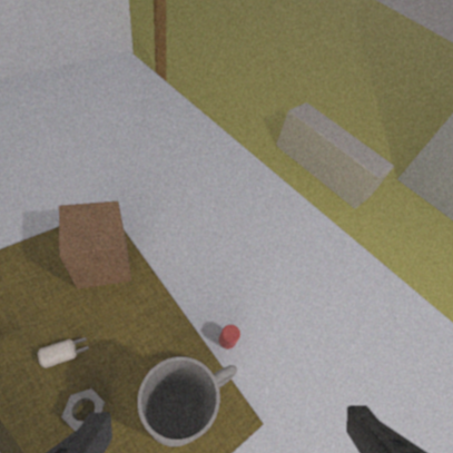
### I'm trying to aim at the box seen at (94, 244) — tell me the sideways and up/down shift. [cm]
16.1 centimetres to the left, 6.6 centimetres up

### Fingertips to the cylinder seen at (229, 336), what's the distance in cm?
27.7 centimetres

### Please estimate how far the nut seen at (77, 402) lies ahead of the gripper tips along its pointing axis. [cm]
21.0 centimetres

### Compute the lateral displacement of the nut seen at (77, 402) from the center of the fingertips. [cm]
16.9 centimetres to the left

